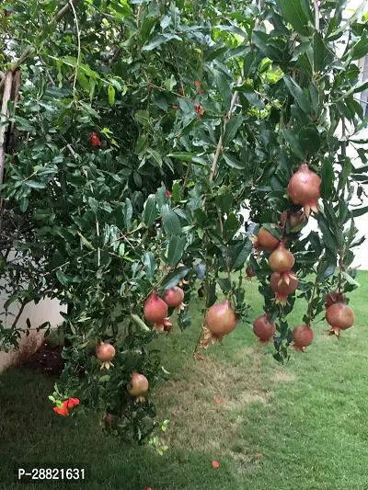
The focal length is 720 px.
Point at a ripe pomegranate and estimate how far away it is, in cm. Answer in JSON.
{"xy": [304, 189], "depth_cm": 145.0}
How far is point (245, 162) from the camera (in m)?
1.737
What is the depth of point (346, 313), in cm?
166.4
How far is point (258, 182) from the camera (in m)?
1.753
